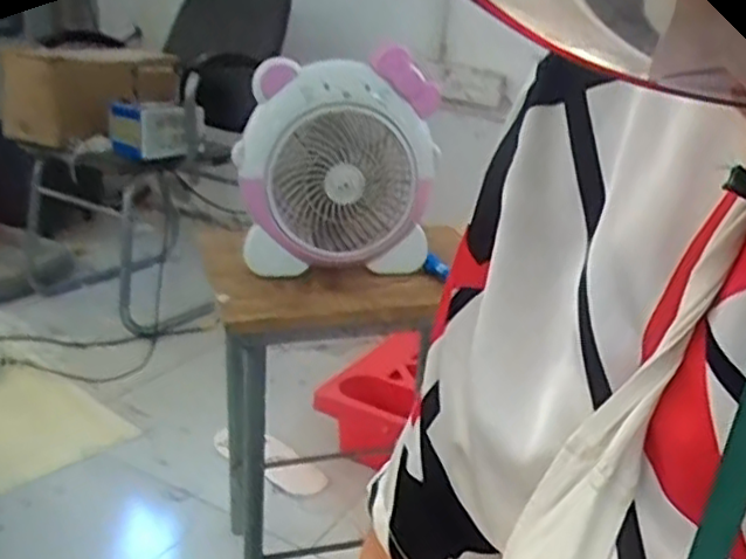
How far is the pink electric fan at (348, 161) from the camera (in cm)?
100.5
